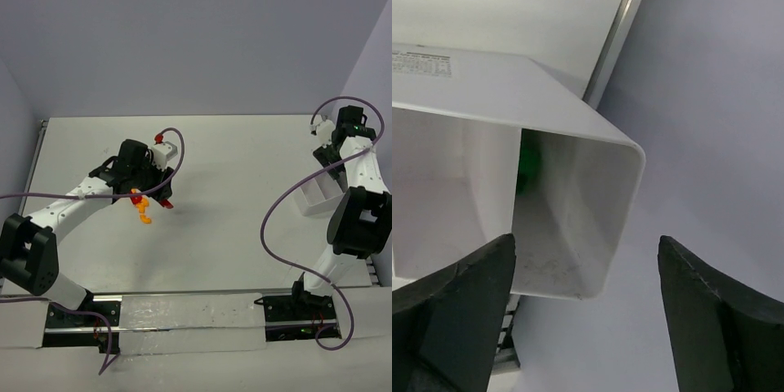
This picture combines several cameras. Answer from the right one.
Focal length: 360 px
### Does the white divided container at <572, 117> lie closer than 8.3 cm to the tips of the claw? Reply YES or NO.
YES

